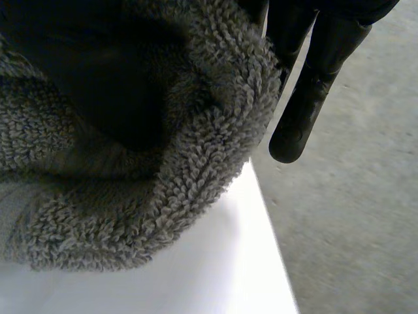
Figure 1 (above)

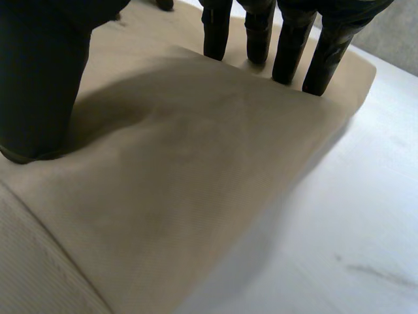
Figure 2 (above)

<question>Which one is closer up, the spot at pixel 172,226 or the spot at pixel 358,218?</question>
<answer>the spot at pixel 172,226</answer>
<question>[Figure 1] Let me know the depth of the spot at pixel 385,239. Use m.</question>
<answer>0.579 m</answer>
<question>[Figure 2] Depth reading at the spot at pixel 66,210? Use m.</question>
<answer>0.109 m</answer>
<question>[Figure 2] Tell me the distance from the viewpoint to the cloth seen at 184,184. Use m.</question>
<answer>0.130 m</answer>
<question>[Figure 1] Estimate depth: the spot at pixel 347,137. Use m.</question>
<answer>0.497 m</answer>
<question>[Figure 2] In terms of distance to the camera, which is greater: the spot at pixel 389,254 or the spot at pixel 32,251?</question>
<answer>the spot at pixel 389,254</answer>
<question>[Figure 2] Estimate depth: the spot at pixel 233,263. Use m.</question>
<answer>0.113 m</answer>
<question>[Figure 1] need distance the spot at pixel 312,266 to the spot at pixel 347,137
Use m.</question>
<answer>0.328 m</answer>
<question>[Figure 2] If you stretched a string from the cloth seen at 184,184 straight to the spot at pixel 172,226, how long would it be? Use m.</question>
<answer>0.024 m</answer>
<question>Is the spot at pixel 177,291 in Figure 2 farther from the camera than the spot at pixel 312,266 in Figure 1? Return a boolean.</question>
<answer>false</answer>
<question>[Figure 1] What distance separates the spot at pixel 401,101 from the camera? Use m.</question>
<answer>0.468 m</answer>
